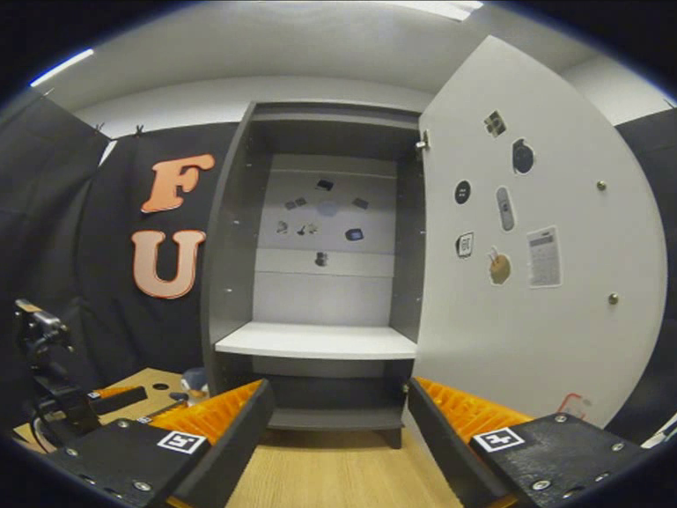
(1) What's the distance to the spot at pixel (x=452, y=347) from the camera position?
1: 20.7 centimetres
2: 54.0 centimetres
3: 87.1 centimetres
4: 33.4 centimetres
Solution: 4
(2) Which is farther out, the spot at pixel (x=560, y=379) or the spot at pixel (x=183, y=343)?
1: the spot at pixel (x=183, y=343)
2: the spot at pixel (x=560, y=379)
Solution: 1
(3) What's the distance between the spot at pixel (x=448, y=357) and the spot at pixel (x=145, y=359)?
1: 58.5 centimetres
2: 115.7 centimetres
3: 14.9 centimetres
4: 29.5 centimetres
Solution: 2
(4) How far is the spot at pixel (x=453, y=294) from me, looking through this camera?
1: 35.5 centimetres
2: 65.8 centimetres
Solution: 1
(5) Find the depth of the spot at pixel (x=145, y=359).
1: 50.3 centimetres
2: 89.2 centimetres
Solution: 2
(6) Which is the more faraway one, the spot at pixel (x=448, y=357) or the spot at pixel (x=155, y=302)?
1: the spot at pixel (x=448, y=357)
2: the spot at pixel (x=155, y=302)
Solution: 2
